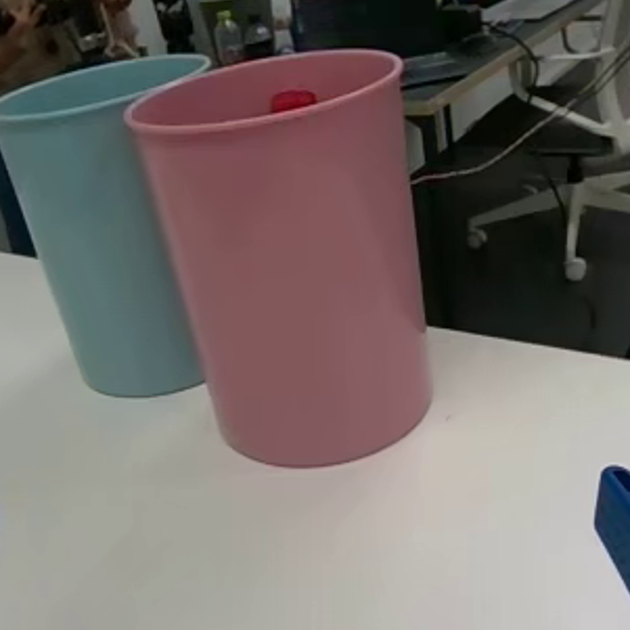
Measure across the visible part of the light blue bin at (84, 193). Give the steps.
Physical size ≈ 24.5 cm
Edge pixels: (97, 68), (97, 390)
Size in pixels = 390 - 68 = 322 px
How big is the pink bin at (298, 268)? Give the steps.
Physical size ≈ 26.5 cm
Edge pixels: (255, 63), (367, 453)
Size in pixels = sqrt((367 - 255)^2 + (453 - 63)^2) = 406 px
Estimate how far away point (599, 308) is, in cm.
210.4
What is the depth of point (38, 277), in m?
0.86
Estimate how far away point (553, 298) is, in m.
2.19
